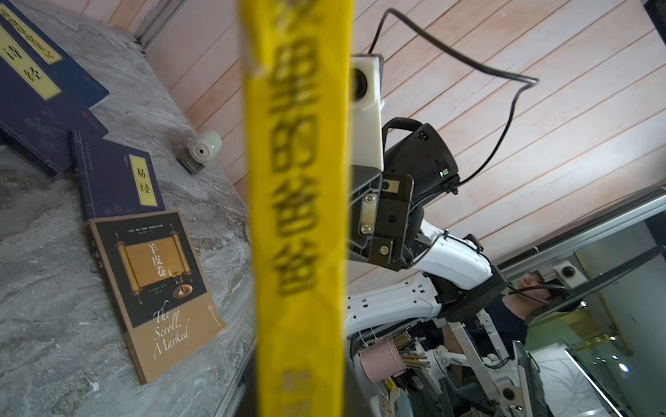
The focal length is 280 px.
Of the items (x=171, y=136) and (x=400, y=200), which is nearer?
(x=400, y=200)

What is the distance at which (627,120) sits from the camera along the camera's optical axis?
0.661m

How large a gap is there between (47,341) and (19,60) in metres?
0.348

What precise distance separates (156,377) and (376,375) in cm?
65.1

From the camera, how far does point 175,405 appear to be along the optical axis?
347 millimetres

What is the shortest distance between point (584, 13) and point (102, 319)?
98.5 cm

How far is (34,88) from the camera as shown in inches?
13.42

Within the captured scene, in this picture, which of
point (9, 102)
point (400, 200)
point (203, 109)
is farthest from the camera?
point (203, 109)

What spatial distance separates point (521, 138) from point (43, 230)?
0.889m

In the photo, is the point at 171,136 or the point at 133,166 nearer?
the point at 133,166

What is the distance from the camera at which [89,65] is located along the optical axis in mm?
480

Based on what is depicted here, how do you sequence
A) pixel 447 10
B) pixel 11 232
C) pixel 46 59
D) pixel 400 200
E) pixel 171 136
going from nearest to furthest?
pixel 400 200, pixel 11 232, pixel 46 59, pixel 171 136, pixel 447 10

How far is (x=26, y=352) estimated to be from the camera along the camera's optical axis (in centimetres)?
24.6

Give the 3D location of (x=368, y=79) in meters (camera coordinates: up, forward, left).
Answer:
(0.081, 0.191, -0.023)

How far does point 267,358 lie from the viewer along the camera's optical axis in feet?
0.183

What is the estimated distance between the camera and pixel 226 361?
1.467ft

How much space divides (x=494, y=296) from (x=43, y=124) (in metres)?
0.702

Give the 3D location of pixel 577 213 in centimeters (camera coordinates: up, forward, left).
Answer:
(-0.9, 71.7, -55.7)

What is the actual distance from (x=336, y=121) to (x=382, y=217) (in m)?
0.169

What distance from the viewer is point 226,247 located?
58.0 cm

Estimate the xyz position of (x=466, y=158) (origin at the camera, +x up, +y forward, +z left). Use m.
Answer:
(0.115, 0.727, -0.320)

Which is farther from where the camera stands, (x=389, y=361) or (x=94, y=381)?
(x=389, y=361)

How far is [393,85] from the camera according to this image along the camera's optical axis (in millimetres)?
709
